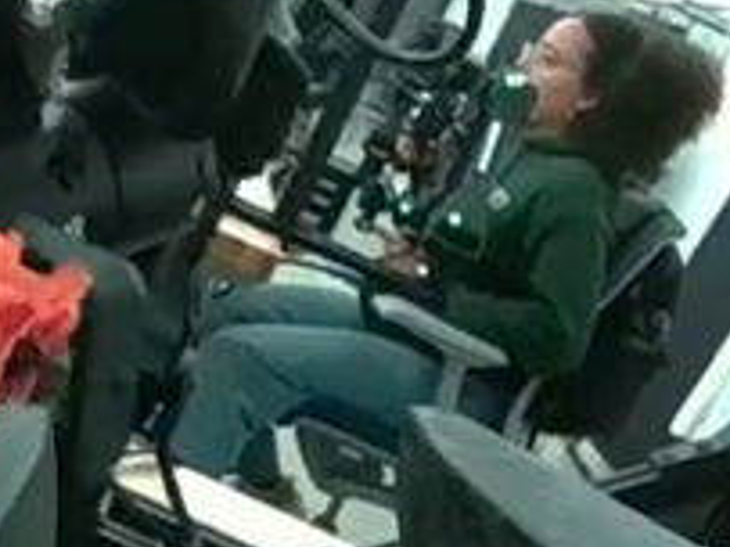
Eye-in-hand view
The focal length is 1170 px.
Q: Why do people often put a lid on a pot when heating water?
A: A lid traps heat, so the water boils sooner and uses less energy.
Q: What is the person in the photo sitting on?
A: An office-style chair
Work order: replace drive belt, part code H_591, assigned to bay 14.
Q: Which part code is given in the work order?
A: H_591
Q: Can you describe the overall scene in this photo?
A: A person with dark curly hair sits in an office-style chair in a cluttered indoor space, wearing a dark green top and blue trousers. Dark equipment and frame parts surround them, and part of a bright orange-red item shows at the left edge. The picture is tilted and rather blurry.
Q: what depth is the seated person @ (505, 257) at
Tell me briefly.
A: Around 2.2 meters.
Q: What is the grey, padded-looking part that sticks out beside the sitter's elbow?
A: A chair armrest
